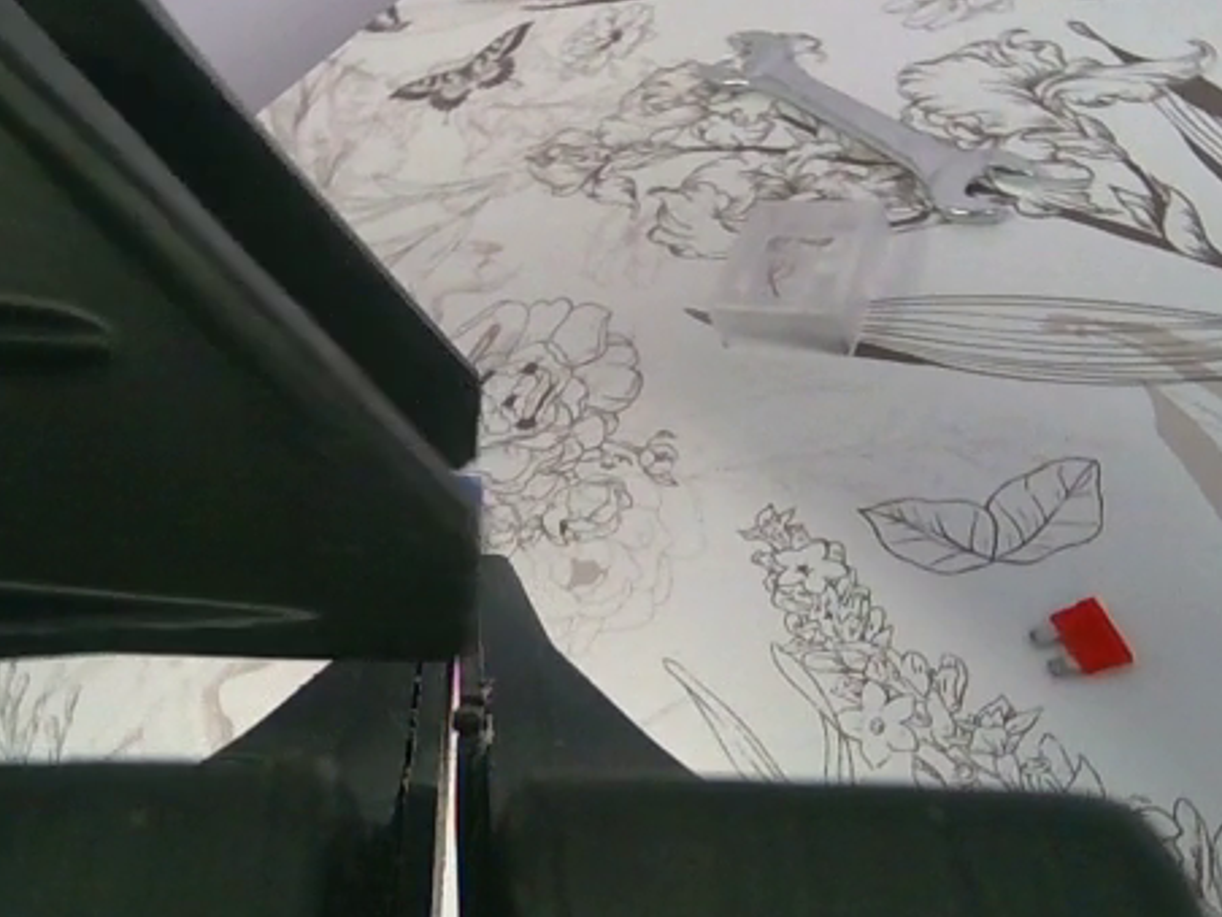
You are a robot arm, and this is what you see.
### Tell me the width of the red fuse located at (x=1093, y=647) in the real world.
About 1.8 centimeters, judging by the image.

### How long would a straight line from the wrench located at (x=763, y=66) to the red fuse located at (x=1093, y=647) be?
Looks like 31.8 centimeters.

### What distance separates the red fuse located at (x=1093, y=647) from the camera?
Around 27.2 centimeters.

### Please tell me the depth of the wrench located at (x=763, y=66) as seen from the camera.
About 49.1 centimeters from the camera.

